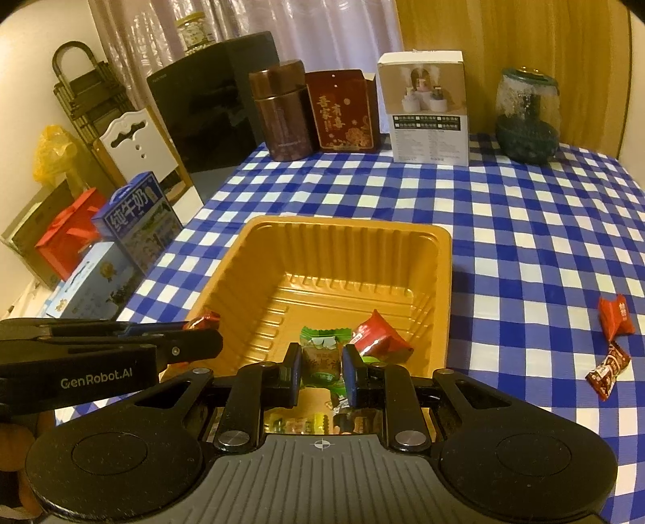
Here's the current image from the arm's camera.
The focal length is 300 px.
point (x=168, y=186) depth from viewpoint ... 52.4 in.
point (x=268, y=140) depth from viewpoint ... 21.4 in.
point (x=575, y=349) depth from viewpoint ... 8.0 in.
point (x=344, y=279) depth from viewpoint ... 12.9 in.
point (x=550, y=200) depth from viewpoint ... 13.4 in.
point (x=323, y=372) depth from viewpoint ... 5.3 in.
